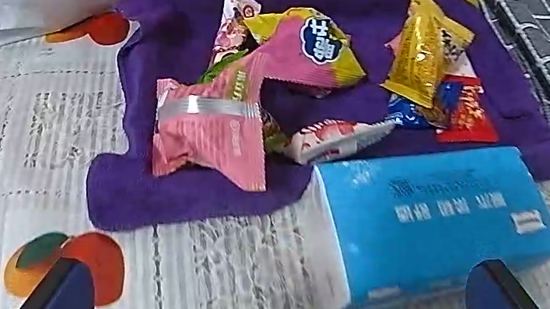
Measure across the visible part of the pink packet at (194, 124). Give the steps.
True size ≈ 6.1 cm
Edges: (155, 126), (262, 123)
Size in pixels = √((262 - 155)² + (126 - 123)²) = 107 px
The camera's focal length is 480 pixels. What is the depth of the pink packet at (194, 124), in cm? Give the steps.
Distance = focal length × true size / size in pixels = 480 × 6.1 / 107 = 27.4 cm
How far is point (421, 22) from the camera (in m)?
0.36
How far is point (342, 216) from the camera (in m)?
0.26
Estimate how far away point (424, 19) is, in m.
0.36
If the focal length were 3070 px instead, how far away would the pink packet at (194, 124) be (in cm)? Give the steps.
Distance = focal length × true size / size in pixels = 3070 × 6.1 / 107 = 175.0 cm
